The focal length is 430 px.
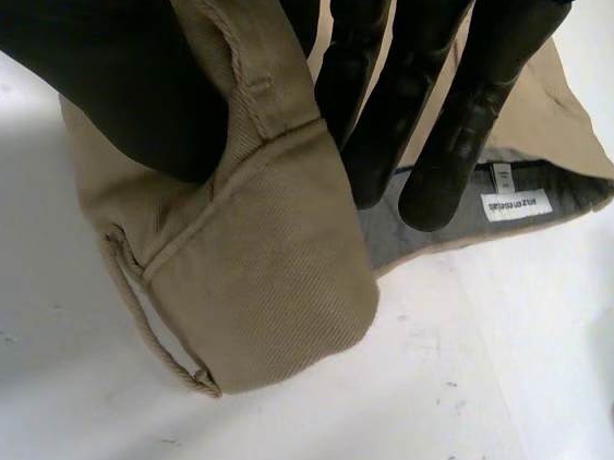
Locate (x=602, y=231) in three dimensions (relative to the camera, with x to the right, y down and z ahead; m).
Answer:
(0.233, 0.001, 0.342)

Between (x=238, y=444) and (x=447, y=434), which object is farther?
(x=447, y=434)

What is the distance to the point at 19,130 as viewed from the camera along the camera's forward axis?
13.7 centimetres

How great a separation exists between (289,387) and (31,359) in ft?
0.30

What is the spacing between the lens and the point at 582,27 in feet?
1.38

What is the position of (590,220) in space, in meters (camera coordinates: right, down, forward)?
(0.220, -0.007, 0.335)

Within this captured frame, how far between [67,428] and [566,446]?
0.27 metres

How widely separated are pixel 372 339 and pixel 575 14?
414 mm

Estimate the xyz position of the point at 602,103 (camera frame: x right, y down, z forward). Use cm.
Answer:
(27.7, -11.9, 40.3)

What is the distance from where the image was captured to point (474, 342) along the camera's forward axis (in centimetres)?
23.4

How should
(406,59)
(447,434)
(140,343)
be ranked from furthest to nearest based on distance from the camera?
(447,434), (140,343), (406,59)

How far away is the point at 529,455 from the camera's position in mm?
238

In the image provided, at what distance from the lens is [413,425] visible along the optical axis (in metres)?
0.20

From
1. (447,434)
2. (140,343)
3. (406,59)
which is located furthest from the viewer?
(447,434)

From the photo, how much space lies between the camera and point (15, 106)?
5.43 inches

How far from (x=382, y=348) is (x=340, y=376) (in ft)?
0.09

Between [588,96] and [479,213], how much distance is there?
23.3 cm

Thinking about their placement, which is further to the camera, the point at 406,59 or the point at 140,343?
the point at 140,343

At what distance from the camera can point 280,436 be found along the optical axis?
163 millimetres

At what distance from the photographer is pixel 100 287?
0.14 m

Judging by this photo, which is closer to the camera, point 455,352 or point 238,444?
point 238,444

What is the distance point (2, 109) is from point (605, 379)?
0.37m

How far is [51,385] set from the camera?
5.05 inches
